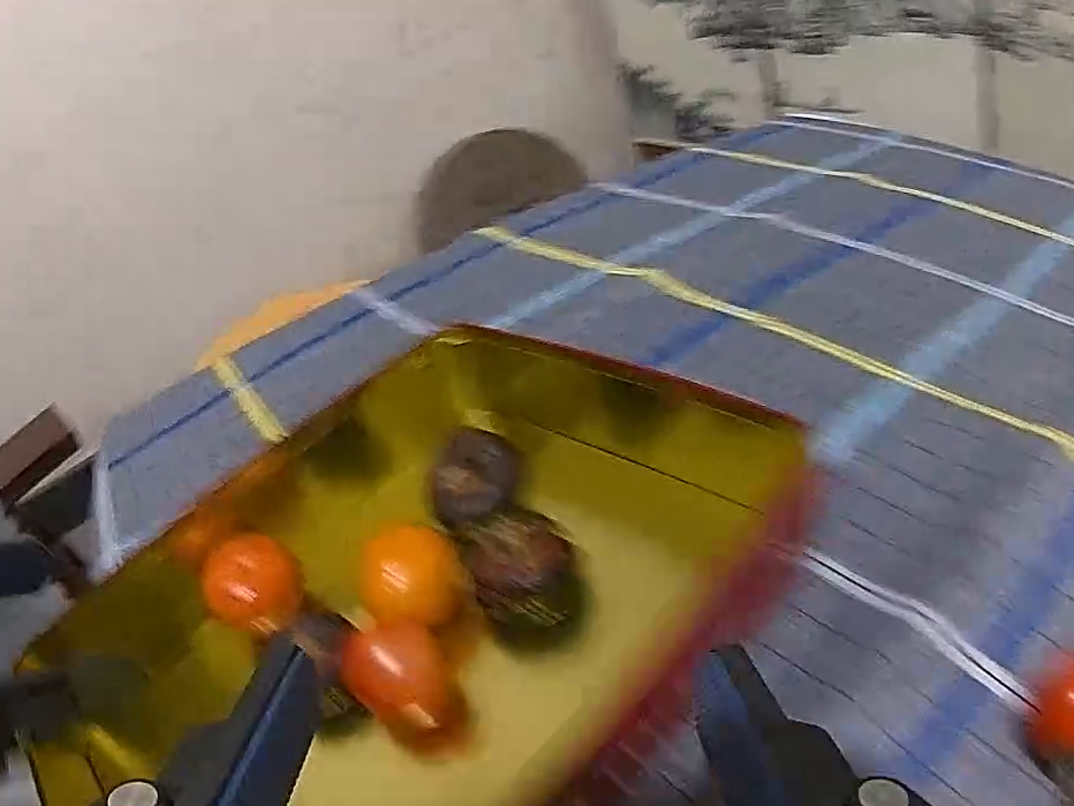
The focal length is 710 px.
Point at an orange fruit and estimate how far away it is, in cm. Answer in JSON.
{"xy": [408, 566], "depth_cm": 22.5}
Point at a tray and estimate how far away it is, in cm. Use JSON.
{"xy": [683, 494], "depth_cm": 25.5}
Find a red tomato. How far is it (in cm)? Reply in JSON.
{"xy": [249, 577], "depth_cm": 24.1}
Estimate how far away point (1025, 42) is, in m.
0.651
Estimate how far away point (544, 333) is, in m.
0.375
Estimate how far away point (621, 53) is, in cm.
150.9
